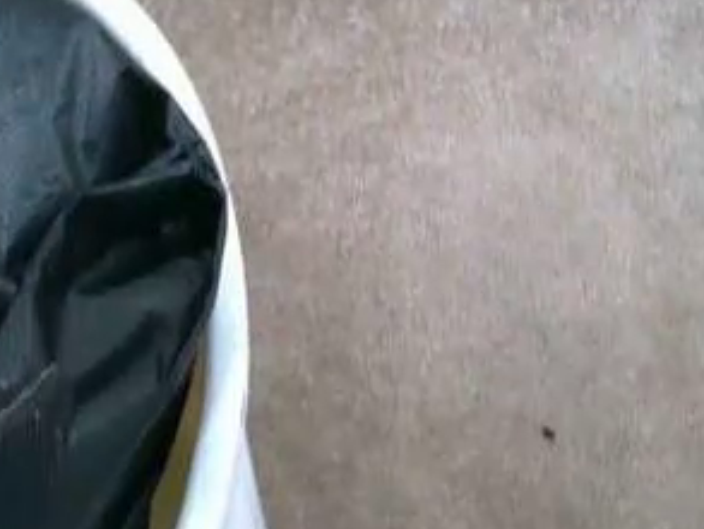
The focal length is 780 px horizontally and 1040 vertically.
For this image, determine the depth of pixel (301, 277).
20.5 in
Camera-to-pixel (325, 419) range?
19.0 in
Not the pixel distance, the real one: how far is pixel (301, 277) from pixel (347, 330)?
1.7 in
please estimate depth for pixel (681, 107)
22.0 in
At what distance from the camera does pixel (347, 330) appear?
19.9 in
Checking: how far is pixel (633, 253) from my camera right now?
20.4 in
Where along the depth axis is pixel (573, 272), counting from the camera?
20.2 in
